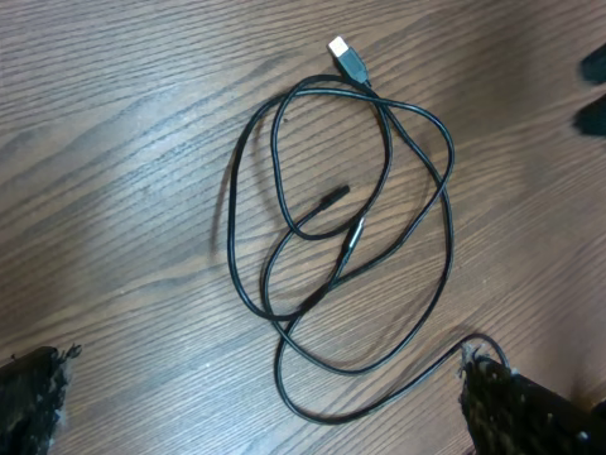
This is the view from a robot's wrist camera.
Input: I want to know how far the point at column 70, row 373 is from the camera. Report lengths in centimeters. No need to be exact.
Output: approximately 27 centimeters
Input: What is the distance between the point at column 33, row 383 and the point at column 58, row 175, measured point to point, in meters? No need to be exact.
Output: approximately 0.22 meters
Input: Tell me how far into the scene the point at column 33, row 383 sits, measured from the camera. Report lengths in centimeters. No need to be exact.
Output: approximately 8 centimeters
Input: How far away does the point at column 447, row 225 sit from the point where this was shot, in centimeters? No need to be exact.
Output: approximately 40 centimeters
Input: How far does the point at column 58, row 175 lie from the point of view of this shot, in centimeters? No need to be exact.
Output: approximately 26 centimeters
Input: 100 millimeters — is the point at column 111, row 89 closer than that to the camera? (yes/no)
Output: no
